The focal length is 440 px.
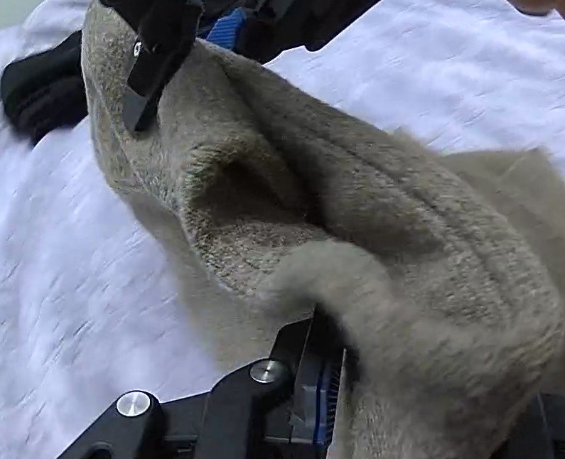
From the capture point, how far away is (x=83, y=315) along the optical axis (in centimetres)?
35.1

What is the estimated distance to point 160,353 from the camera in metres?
0.312

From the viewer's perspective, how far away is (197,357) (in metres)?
0.303

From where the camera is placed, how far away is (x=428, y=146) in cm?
35.9

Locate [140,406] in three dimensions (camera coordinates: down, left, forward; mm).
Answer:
(35, 29, 79)

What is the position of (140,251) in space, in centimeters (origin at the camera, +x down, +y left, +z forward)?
(2.2, 12.7, 37.9)

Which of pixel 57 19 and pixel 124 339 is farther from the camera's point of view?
pixel 57 19

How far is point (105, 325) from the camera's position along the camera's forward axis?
1.110 feet

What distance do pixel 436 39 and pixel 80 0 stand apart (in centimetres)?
82.3

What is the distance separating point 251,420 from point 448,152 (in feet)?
1.063

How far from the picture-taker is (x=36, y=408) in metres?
0.302

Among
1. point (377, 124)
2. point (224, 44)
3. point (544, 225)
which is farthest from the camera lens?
point (377, 124)

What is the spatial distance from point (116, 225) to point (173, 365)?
17.4 cm

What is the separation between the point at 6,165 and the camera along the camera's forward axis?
58.5cm

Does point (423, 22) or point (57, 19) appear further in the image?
point (57, 19)

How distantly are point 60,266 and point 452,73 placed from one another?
0.450 metres

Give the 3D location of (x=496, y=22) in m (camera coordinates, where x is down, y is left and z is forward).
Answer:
(-0.254, -0.258, 0.451)

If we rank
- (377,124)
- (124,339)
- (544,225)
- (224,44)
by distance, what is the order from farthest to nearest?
(377,124)
(124,339)
(544,225)
(224,44)

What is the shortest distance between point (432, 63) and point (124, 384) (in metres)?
0.429

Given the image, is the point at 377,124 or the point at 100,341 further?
the point at 377,124

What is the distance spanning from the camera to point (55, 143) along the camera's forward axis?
0.570 metres

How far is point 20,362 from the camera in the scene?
0.342 m

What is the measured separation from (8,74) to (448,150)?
0.705 meters
